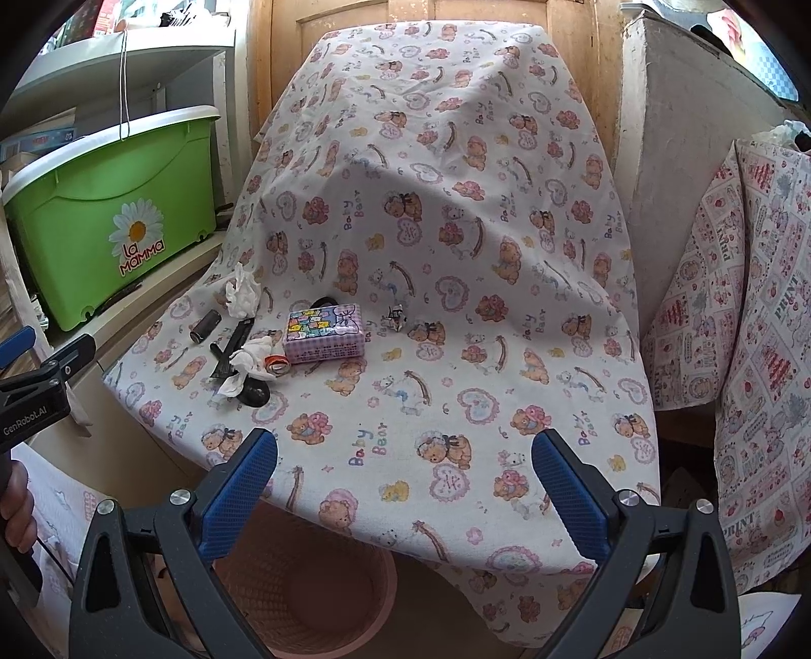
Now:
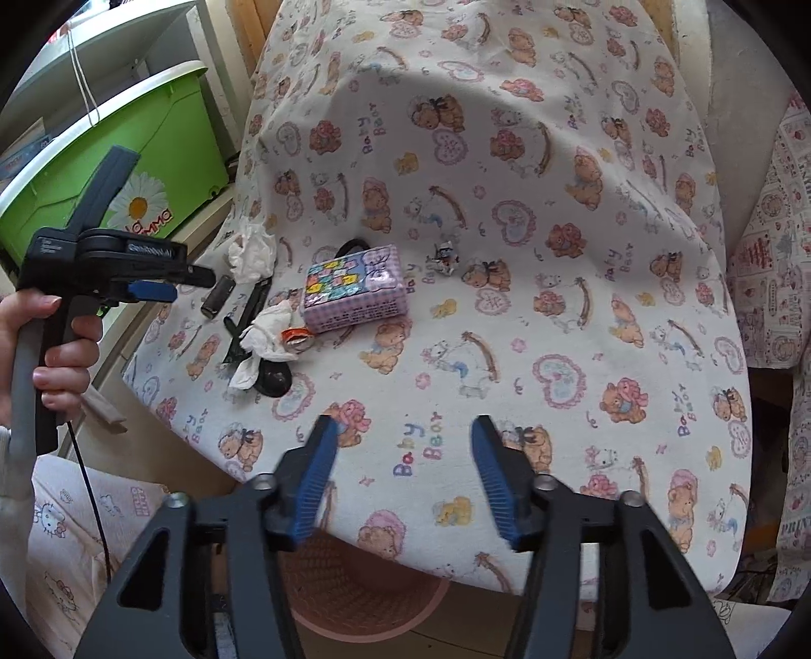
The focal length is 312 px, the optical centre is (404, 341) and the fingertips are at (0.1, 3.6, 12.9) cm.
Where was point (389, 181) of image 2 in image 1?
[360, 254]
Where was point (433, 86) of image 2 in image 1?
[403, 184]
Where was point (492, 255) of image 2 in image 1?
[433, 318]
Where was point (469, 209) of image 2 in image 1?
[418, 281]
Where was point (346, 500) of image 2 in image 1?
[311, 482]
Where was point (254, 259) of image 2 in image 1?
[243, 300]
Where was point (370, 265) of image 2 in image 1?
[339, 316]
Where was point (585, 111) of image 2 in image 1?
[517, 207]
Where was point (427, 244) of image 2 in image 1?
[383, 306]
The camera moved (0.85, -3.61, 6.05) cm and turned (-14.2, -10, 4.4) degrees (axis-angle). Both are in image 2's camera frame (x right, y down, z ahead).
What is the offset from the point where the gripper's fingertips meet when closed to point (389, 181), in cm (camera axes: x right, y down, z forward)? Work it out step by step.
Match in image 1: (360, 254)
Lens distortion: too large to triangulate
Depth by eye: about 21.5 cm
Right of the camera: about -1.2 cm
Down from the camera: about -12.1 cm
From the fingertips = (right, down, depth) - fingertips = (-1.2, -12.1, 21.5) - (0.1, 3.6, 12.9) = (-1.3, -15.7, 8.6) cm
Between the fingers? no
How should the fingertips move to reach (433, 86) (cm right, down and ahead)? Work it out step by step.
Match in image 1: (403, 184)
Lens distortion: too large to triangulate
Depth by eye: about 15.6 cm
Right of the camera: about 1.9 cm
Down from the camera: about -17.0 cm
From the fingertips = (right, down, depth) - fingertips = (1.9, -17.0, 15.6) - (0.1, 3.6, 12.9) = (1.8, -20.6, 2.7) cm
Between the fingers? no
